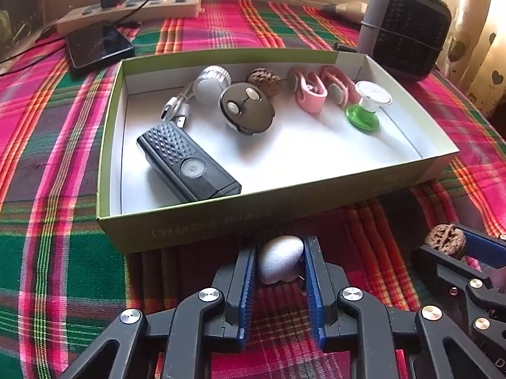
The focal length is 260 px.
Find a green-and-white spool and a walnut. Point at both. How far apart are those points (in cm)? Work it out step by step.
Green-and-white spool: pixel (365, 104), depth ≈ 20.5 cm
Walnut: pixel (265, 81), depth ≈ 19.7 cm
Offset in the image plane ≈ 8.4 cm
Depth offset = 20.5 − 19.7 = 0.8 cm
Total distance = √(offset in the image plane² + depth offset²) = √(8.4² + 0.8²) = 8.4 cm
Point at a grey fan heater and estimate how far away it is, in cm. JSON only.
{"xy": [406, 25], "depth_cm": 25.1}
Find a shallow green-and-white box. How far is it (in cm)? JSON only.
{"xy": [274, 212], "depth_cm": 13.0}
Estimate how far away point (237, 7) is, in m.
0.399
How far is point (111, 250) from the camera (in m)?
0.115
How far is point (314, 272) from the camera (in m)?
0.092
